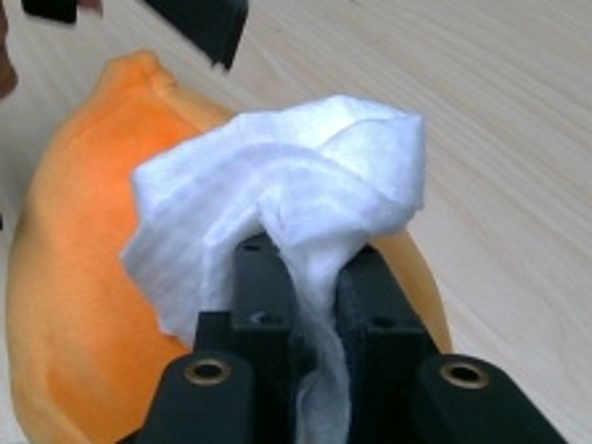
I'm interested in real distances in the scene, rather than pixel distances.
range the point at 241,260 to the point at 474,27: 0.33 metres
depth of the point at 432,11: 0.38 metres
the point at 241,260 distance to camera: 0.09 metres
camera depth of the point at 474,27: 0.37 metres
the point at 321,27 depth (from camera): 0.38 metres
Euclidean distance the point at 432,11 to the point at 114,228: 0.33 metres
